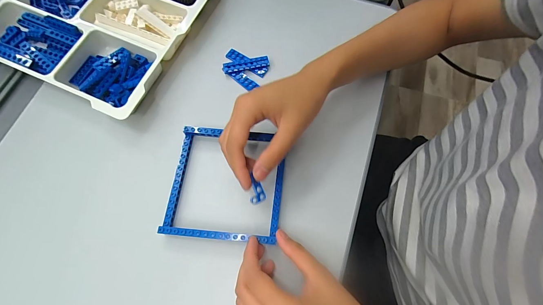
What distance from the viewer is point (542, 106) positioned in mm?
224

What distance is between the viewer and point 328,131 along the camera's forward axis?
1.133 feet

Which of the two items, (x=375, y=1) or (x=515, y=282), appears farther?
(x=375, y=1)

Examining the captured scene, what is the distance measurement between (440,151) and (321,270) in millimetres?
246

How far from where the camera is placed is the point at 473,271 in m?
0.239

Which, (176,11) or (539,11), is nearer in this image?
(539,11)

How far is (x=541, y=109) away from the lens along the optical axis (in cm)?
22.4

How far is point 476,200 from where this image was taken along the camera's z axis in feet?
0.846

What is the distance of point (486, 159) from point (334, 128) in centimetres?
15.9

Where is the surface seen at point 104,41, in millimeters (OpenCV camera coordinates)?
(-235, -157, 374)

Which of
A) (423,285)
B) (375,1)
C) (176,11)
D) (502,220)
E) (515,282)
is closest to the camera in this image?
(515,282)

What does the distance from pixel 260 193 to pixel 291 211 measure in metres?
0.065

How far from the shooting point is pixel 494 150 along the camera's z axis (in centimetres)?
25.7

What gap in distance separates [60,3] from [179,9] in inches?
7.21

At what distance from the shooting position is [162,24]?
0.379 m

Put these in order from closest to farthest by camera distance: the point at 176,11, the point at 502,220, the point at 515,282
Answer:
the point at 515,282 < the point at 502,220 < the point at 176,11

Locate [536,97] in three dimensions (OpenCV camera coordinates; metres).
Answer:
(0.232, -0.048, 0.232)

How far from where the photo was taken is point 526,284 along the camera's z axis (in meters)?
0.199

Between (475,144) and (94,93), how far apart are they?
0.457 meters

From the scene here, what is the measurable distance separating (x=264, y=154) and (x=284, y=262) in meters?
0.130

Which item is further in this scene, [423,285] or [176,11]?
[176,11]

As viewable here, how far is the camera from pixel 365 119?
349 mm

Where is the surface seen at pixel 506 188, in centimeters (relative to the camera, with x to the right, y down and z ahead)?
(20.5, 3.1, 23.3)
